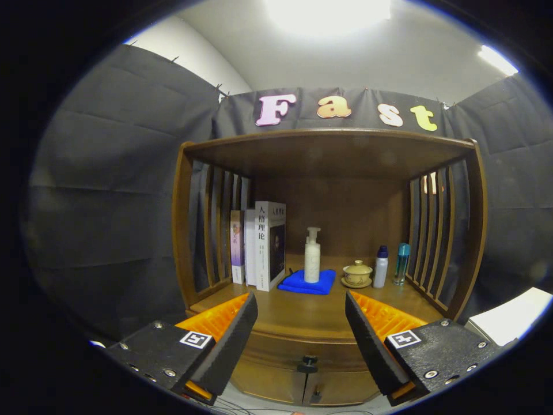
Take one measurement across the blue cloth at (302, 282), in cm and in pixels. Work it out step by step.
Physical span ≈ 13.9 cm
Edges: (281, 282), (333, 282)
Span in pixels = 333 - 281 = 52 px
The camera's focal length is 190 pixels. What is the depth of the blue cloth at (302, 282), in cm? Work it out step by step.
Distance from the camera = focal length × physical span / span in pixels = 190 × 13.9 / 52 = 50.8 cm
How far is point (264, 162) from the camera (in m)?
0.419
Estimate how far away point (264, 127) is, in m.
1.131
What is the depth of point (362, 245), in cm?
56.9
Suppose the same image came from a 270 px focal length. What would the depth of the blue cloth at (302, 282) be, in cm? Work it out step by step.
Distance from the camera = focal length × physical span / span in pixels = 270 × 13.9 / 52 = 72.2 cm
